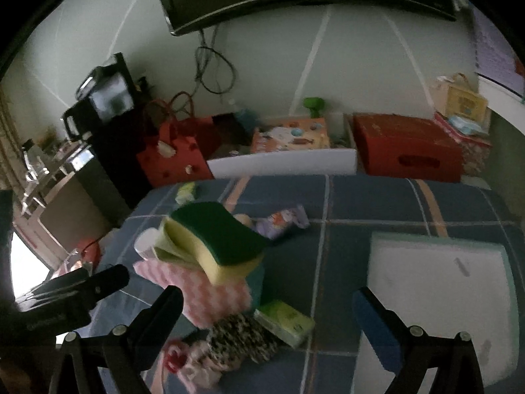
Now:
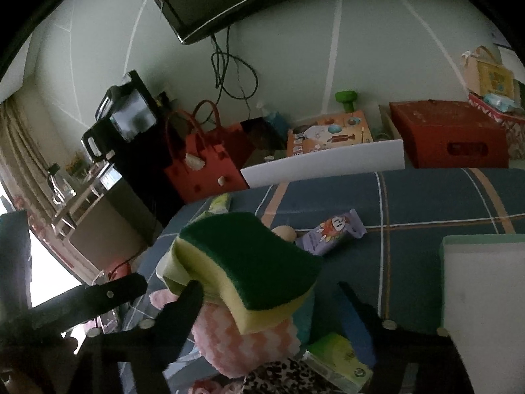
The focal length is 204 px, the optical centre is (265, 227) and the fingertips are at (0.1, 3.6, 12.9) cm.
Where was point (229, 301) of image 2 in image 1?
[204, 263]
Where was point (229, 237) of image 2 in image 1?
[203, 219]
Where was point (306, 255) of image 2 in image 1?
[258, 236]
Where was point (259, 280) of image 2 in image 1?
[224, 248]
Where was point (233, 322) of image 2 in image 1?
[205, 278]
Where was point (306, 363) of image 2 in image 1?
[257, 320]
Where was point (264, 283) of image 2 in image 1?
[228, 250]
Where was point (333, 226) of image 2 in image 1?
[282, 217]
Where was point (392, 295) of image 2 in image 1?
[326, 274]
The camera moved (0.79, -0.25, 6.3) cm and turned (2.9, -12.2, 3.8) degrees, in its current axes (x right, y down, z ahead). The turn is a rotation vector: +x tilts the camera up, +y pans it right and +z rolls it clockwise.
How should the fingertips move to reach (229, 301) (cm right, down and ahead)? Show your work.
Match in image 1: (204, 263)
Lens distortion: too large to triangulate
Depth ~ 11.7 cm
Right of the camera ~ -2.2 cm
Down from the camera ~ 4.5 cm
Offset = (right, down, depth) - fingertips = (-2.2, 4.5, 11.7) - (0.1, 3.6, 12.9) = (-2.3, 0.9, -1.2) cm
Between the fingers? maybe
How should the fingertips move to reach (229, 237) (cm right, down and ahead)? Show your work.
Match in image 1: (203, 219)
Lens distortion: too large to triangulate
Depth ~ 14.3 cm
Right of the camera = (x - centre x) * depth / focal length = (229 - 265) * 14.3 / 204 = -2.5 cm
Down from the camera = (y - centre y) * depth / focal length = (237 - 227) * 14.3 / 204 = 0.7 cm
Offset = (right, down, depth) - fingertips = (-2.5, 0.7, 14.3) - (0.1, 3.6, 12.9) = (-2.6, -2.9, 1.4) cm
Between the fingers? no
